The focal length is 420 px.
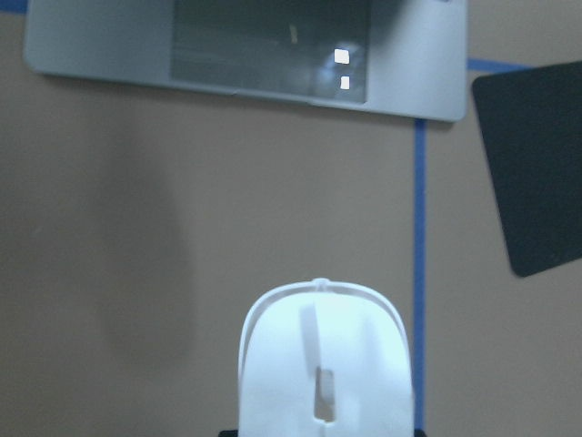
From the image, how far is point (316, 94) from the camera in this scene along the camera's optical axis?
298 millimetres

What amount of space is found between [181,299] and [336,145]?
0.498 feet

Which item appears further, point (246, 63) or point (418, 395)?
point (418, 395)

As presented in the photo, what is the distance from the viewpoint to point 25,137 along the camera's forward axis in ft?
0.839

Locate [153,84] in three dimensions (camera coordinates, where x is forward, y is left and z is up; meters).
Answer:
(0.273, 0.089, 0.088)

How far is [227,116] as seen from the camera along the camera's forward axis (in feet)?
0.937

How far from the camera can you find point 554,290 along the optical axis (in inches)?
13.67

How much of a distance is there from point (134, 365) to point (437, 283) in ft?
0.730

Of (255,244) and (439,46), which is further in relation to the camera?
(439,46)

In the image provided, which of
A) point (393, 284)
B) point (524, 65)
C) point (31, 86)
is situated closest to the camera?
point (31, 86)

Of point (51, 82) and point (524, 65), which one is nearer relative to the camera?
point (51, 82)

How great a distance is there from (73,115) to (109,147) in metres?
0.029

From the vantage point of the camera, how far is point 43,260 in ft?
0.843

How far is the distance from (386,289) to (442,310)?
0.162 feet

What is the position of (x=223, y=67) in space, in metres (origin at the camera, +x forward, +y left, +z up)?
(0.283, 0.045, 0.102)

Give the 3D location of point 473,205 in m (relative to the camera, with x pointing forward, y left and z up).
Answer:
(0.331, -0.143, 0.012)

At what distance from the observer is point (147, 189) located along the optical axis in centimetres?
27.2

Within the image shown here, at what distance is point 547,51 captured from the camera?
355mm

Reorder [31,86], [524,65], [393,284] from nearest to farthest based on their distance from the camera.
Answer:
[31,86] → [393,284] → [524,65]

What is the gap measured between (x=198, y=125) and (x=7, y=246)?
137mm

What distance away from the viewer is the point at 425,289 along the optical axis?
319 millimetres

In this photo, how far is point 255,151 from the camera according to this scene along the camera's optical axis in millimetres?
290
